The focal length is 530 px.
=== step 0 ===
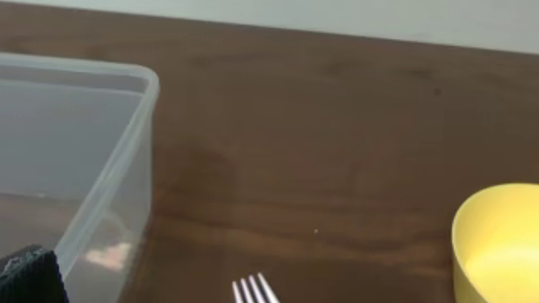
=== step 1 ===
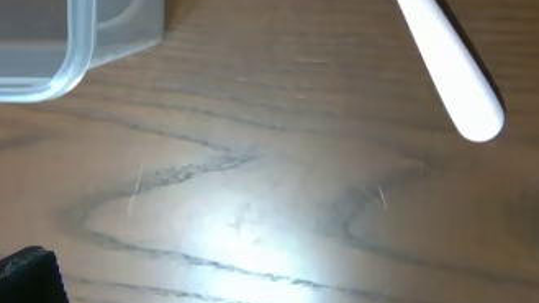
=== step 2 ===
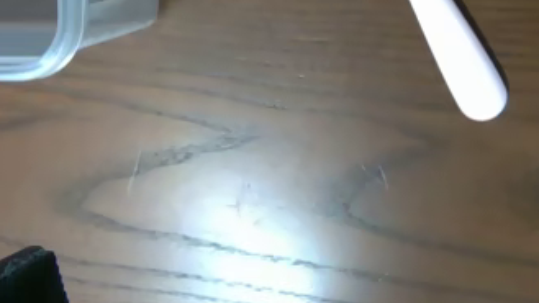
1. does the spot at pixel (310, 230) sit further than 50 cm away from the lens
No.
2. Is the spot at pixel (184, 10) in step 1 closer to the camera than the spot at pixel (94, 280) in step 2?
Yes.
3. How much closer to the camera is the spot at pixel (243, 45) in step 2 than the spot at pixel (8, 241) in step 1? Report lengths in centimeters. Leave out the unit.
5.2
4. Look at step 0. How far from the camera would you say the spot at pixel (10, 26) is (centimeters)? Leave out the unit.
58.1
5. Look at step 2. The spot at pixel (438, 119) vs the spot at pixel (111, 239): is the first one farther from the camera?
No.
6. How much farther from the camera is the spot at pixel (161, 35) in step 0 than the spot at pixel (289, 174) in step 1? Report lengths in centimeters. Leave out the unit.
31.7
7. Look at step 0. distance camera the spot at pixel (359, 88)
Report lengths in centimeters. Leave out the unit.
50.8
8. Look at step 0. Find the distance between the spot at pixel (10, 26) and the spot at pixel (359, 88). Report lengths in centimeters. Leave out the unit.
38.0
